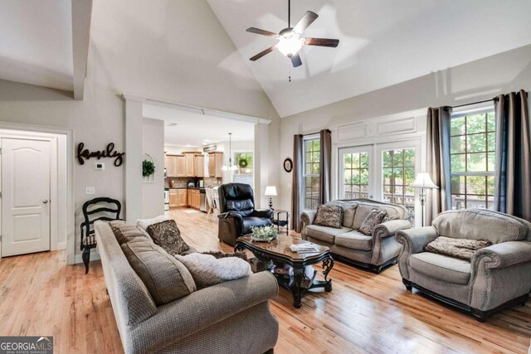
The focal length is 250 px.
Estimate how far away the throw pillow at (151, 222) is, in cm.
295.7
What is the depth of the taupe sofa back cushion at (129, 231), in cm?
206.6
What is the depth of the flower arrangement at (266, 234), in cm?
331.8
